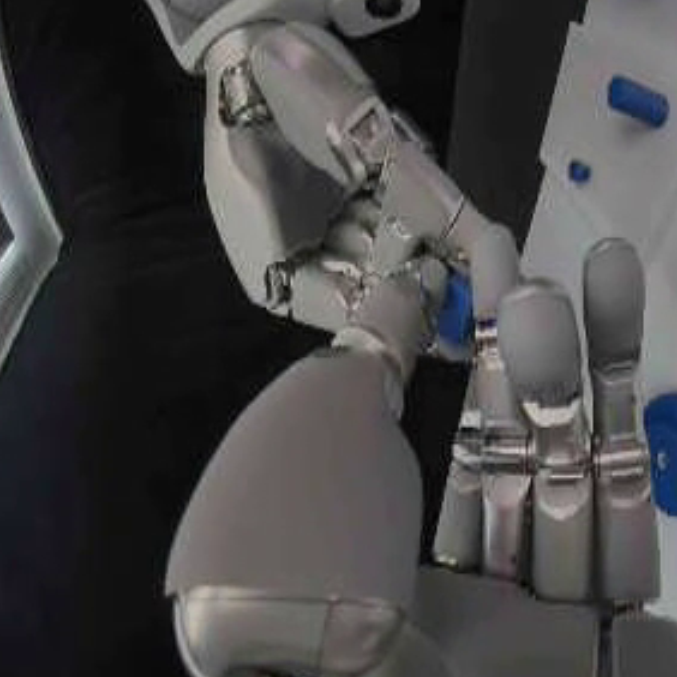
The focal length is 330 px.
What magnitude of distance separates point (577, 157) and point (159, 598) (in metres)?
0.781

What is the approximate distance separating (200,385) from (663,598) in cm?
88.4

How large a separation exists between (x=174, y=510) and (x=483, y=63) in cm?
82.0

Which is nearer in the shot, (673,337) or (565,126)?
(673,337)

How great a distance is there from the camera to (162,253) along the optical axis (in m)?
1.128

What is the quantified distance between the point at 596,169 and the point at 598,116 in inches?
1.23

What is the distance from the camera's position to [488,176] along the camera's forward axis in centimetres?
40.9

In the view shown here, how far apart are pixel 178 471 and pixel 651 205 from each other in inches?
31.97

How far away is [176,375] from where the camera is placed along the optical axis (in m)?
0.829

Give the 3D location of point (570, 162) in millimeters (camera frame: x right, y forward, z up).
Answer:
(159, 191, 109)

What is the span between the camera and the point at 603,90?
155 mm

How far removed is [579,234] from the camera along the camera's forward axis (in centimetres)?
20.9

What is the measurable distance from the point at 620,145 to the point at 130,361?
3.437 ft

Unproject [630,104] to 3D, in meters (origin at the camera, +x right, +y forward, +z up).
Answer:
(0.137, 0.110, 0.103)

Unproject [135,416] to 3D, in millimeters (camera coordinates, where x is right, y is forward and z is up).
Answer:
(-511, 758, -137)

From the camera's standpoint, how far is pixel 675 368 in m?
0.125

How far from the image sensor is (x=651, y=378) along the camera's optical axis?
14.5 cm

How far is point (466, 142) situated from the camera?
1.548 feet

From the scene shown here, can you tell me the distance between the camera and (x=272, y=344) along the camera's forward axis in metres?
0.860
